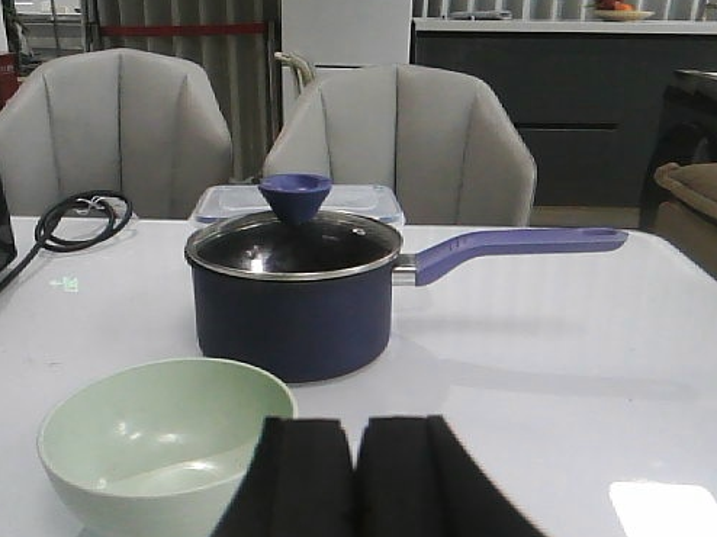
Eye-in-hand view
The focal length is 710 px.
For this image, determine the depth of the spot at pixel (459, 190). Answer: about 52.3 inches
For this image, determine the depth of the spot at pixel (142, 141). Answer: about 60.1 inches
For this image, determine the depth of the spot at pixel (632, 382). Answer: about 21.9 inches
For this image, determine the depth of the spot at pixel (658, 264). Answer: about 31.7 inches
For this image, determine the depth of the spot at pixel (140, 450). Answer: about 17.9 inches
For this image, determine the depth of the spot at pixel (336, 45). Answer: about 125.4 inches
